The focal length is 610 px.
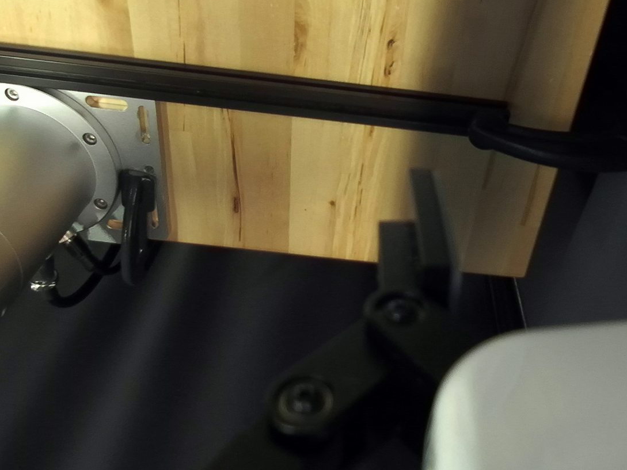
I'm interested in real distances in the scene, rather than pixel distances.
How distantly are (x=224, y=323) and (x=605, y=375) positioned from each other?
59.8cm

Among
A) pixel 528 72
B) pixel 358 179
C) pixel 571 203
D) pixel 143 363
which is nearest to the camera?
pixel 528 72

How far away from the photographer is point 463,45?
377 millimetres

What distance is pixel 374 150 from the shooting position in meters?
0.430

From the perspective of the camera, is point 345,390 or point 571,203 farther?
point 571,203

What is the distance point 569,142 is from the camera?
0.368 m

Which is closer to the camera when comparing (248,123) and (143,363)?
(248,123)

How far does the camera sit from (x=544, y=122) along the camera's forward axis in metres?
0.400

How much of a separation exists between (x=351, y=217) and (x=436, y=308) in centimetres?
36.8

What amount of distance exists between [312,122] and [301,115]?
1.01 inches

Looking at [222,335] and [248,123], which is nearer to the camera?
[248,123]

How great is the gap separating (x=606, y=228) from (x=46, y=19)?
0.461 meters

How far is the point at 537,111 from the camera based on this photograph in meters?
0.396

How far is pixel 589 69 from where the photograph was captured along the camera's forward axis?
415 millimetres

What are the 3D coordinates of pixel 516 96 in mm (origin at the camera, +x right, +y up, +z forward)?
(134, 92, 392)

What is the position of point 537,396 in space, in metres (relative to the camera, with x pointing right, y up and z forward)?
(0.026, -0.019, 0.069)

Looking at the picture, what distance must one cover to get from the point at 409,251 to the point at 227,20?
311mm

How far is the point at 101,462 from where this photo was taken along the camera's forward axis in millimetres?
555

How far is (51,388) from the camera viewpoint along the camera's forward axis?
1.988 ft

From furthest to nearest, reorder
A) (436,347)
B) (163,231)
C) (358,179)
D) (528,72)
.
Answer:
(163,231), (358,179), (528,72), (436,347)

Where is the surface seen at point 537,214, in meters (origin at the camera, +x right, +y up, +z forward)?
(0.168, 0.015, 0.447)

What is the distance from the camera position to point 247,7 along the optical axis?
0.381 meters

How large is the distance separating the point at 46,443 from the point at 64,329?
0.120 metres
